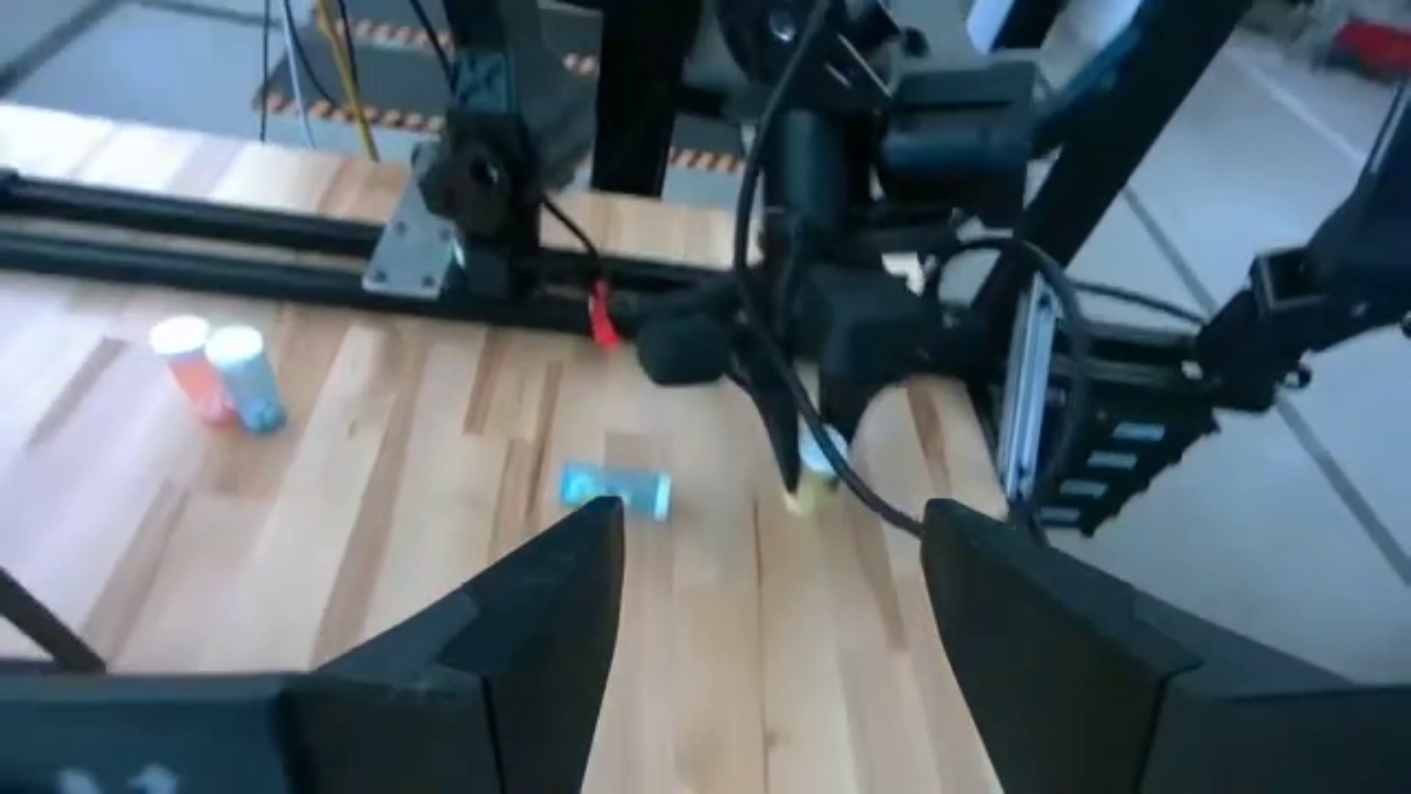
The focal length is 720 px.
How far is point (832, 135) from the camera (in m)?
0.334
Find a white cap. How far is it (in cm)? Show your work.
Pixel: (179, 334)
Edge pixels: (148, 336), (208, 336)
Size in the image = 208 - 148 = 60 px
Actual size ~ 2.9 cm
Distance from the camera = focal length * actual size / size in the image = 720 * 2.9 / 60 = 34.8 cm
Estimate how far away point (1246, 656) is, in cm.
6.1
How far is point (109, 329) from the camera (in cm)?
43.1
